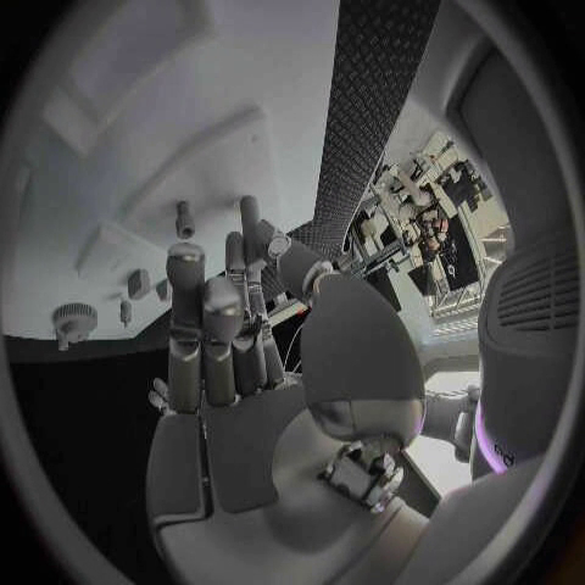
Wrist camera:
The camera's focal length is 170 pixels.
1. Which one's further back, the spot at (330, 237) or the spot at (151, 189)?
spot at (330, 237)
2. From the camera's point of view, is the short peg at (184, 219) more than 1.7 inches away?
Yep.
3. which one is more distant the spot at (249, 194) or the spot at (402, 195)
spot at (402, 195)
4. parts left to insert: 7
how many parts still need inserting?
There are 7 parts left to insert.
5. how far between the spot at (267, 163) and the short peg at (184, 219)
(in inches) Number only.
2.7
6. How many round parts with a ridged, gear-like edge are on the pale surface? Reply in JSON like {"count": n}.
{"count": 1}
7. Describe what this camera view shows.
A fisheye wrist view of a grey robot hand reaching over a pale surface with several small grey parts on it, with a cluttered work area in the background at right.
